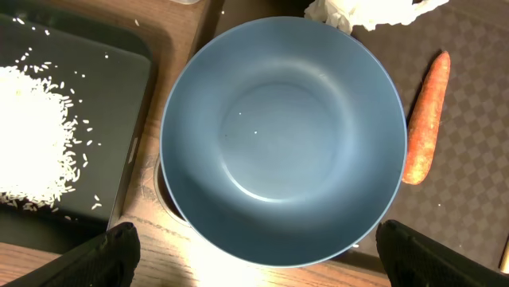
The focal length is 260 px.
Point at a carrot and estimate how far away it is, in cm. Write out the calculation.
Location: (425, 120)
Edge pixels: (413, 184), (437, 57)
Apparent size = √((437 - 413)² + (184 - 57)²) = 129 px
Physical size ≈ 12.8 cm
Depth = focal length · physical size / apparent size = 260 · 12.8 / 129 = 25.8 cm
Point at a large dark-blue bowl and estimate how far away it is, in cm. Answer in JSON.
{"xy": [283, 128], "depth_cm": 25.2}
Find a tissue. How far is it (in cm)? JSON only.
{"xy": [343, 13], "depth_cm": 23.4}
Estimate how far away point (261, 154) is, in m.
0.251
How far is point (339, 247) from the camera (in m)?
0.211
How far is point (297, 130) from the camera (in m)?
0.253
